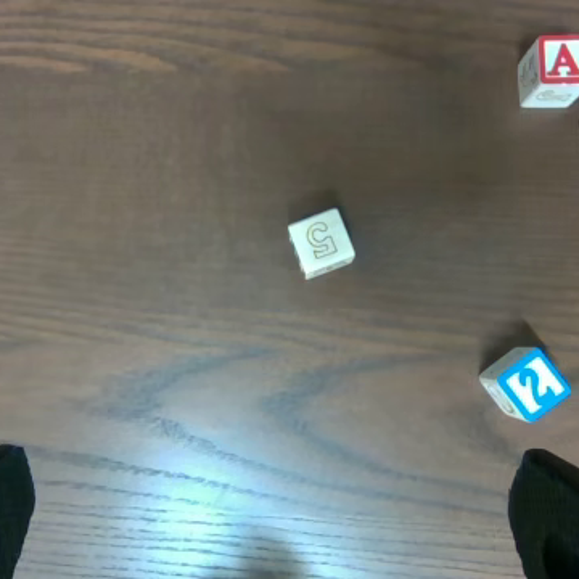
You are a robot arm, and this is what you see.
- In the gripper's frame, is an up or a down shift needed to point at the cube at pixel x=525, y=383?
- Down.
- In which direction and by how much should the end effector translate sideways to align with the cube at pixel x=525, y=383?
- 13.9 cm right.
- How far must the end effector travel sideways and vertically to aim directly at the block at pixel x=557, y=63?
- 16.6 cm right / 5.8 cm up.
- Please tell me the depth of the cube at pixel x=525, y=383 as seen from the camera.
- 27.8 cm.
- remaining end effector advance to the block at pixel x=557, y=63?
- 25.1 cm.
